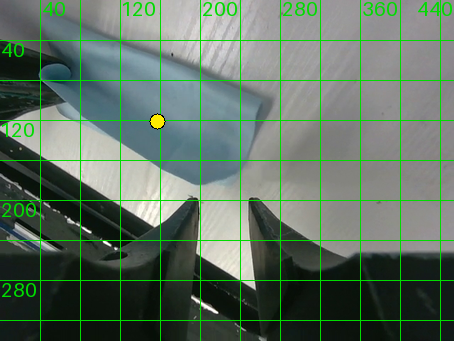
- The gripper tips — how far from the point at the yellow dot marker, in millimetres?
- 66 mm
